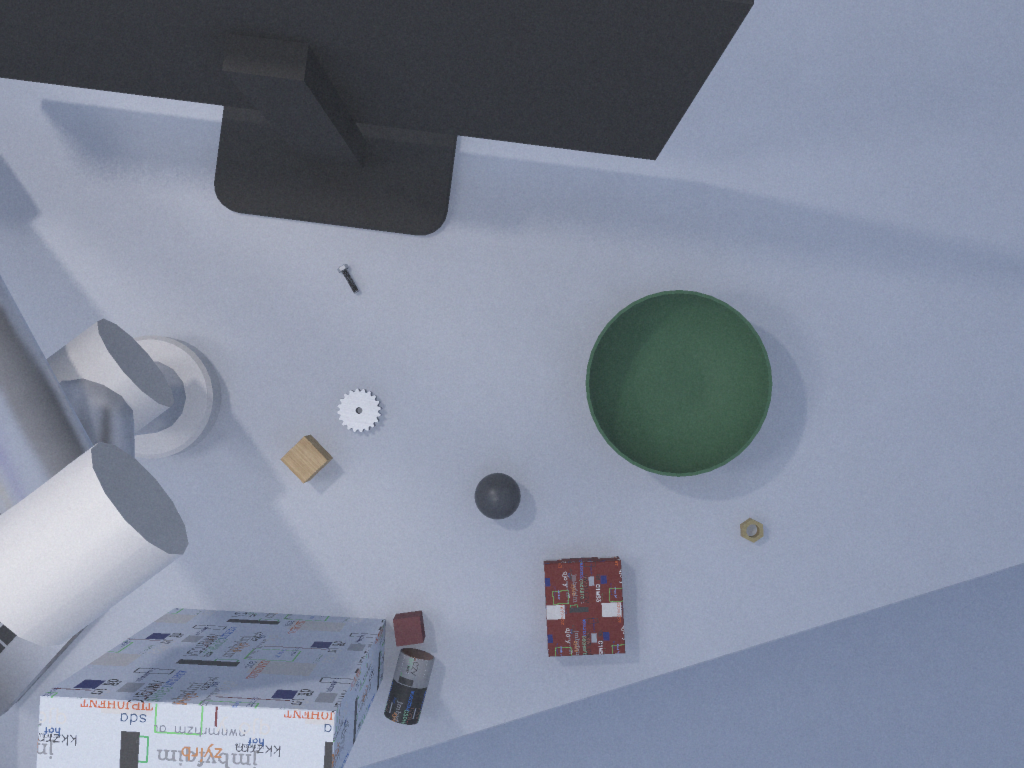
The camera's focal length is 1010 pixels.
how far between the nut at <758, 533> and the bowl at <678, 383>
Answer in cm. Leave out the unit. 15.9
farther from camera: the monitor at <382, 78> or the point at <705, 654>? point at <705, 654>
For this image, determine the depth of the nut at <758, 533>. Answer in cm. Leave out the unit. 94.4
If I'm looking through this camera, how far away is the bowl at <678, 383> (cm)? Leave out the unit. 94.9
What's the as-the-crow-flies distance from the monitor at <382, 78> to the box at <584, 606> (cm)? Leave out the unit. 49.3
